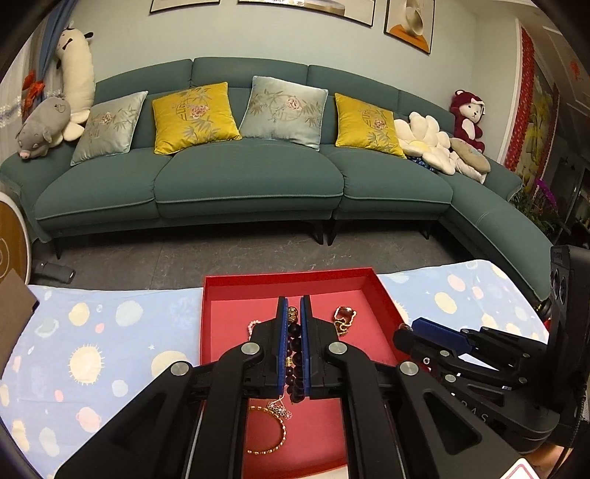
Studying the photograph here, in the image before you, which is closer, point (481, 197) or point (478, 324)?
point (478, 324)

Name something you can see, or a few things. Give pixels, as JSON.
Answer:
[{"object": "dark beaded bracelet", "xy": [294, 354]}]

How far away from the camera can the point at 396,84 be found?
4.230ft

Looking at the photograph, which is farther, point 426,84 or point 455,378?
point 426,84

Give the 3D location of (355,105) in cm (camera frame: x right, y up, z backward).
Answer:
(34.3, 82.1, -110.8)

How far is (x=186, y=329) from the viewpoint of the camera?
259 millimetres

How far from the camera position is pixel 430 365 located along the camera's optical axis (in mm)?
114

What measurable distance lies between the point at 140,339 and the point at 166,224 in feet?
2.16

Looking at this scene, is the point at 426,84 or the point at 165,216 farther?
the point at 426,84

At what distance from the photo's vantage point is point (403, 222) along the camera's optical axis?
4.544 ft

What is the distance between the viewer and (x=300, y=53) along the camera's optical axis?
1070 mm

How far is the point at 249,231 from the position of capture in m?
1.09

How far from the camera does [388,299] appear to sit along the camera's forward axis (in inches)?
11.29

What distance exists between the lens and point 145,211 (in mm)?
678

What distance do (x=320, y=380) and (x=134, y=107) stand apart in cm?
133.9

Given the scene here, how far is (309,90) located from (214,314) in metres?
1.19

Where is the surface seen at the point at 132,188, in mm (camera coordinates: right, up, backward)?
(-575, 208, -636)

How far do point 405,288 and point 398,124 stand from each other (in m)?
1.31
